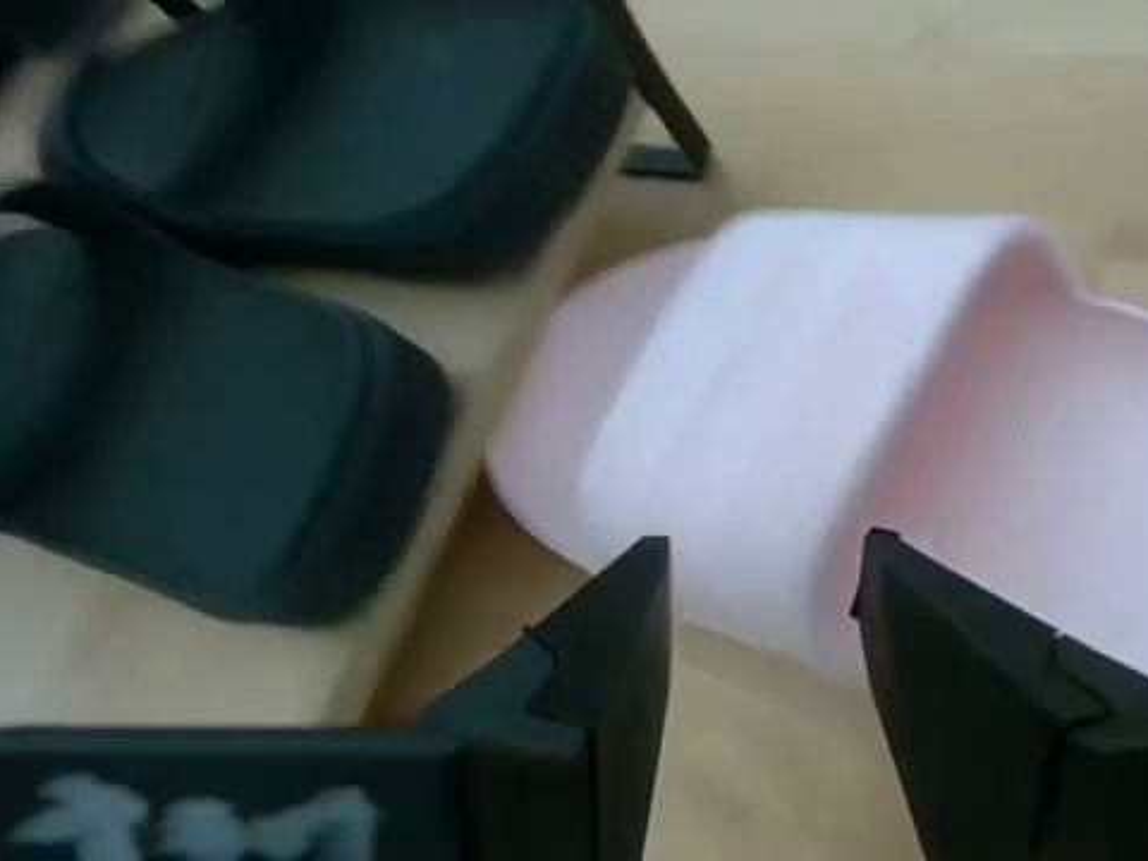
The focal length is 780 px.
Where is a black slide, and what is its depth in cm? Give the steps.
Position in the image: (187, 419)
Endpoints: (108, 571), (220, 265)
Span in the image = √((220 − 108)² + (571 − 265)²) = 326 px
Physical span ≈ 8.9 cm
Depth = focal length × physical span ÷ span in the image = 780 × 8.9 ÷ 326 = 21.3 cm
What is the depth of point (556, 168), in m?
0.192
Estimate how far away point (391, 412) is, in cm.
18.5
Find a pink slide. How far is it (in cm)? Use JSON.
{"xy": [831, 374], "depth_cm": 14.0}
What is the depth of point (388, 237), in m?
0.192
